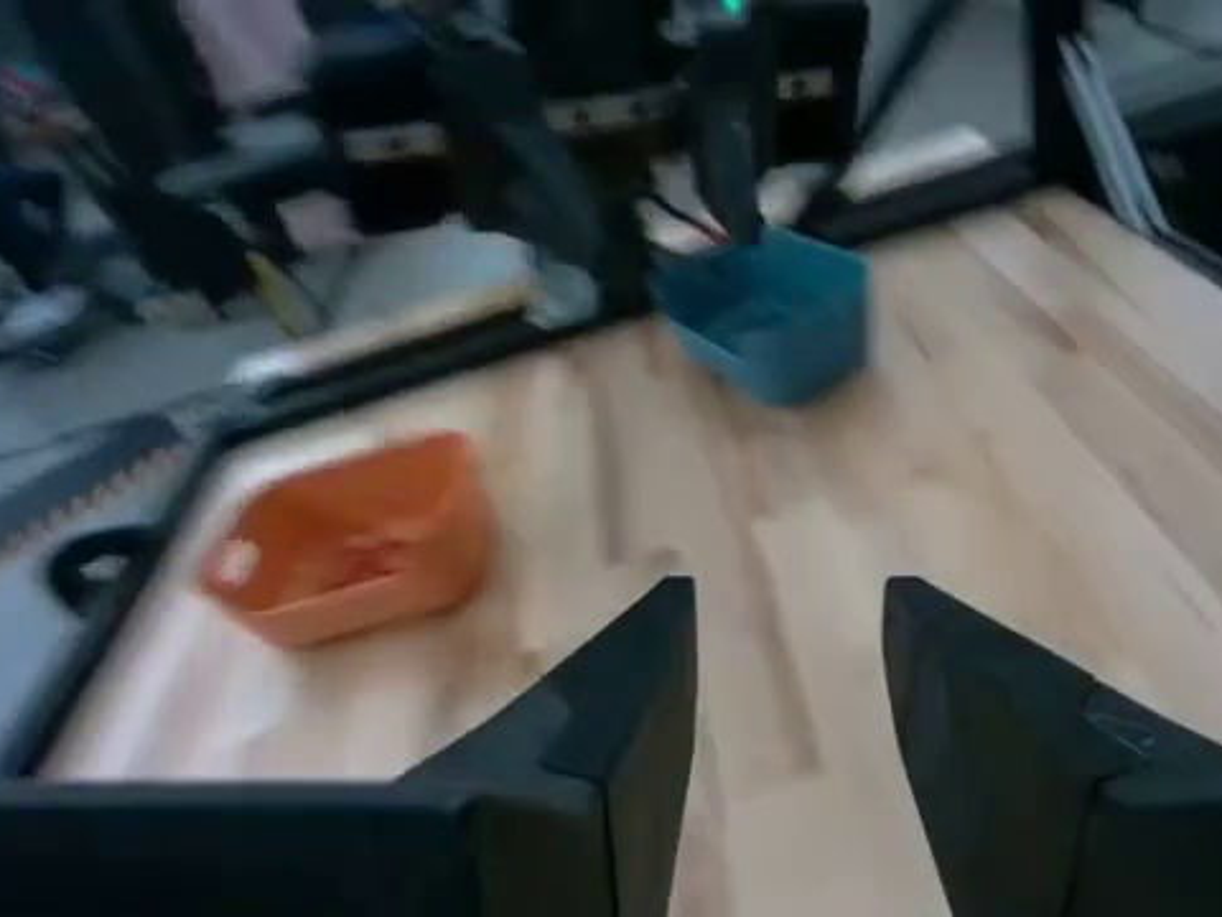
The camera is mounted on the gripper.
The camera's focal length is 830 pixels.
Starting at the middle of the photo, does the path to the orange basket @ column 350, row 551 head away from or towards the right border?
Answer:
Away from.
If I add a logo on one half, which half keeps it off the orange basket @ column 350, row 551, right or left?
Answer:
Right.
